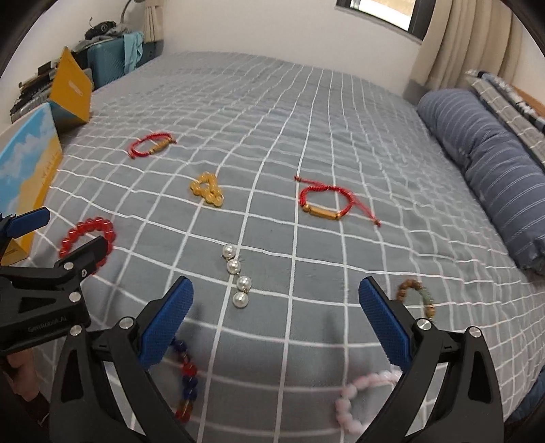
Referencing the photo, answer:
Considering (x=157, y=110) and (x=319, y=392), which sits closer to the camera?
(x=319, y=392)

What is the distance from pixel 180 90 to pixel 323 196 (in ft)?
1.90

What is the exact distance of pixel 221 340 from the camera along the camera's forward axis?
0.418ft

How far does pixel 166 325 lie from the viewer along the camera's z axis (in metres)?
0.07

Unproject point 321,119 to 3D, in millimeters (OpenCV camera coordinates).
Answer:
(105, -254, 472)

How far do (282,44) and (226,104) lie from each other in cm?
72.1

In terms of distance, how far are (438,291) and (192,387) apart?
10.24 inches

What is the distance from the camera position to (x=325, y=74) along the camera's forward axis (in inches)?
30.87

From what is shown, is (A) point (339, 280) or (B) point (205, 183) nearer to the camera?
(A) point (339, 280)

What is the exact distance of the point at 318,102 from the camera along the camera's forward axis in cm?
57.7

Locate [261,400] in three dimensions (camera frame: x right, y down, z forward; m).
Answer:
(-0.011, 0.119, 0.102)

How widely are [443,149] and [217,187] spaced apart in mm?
841

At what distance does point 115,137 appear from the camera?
10.74 inches

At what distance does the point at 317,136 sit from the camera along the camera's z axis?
0.39 metres

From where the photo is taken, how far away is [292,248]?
18.9 cm

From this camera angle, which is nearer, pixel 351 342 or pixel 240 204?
pixel 351 342

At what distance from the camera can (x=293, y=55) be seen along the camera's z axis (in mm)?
826
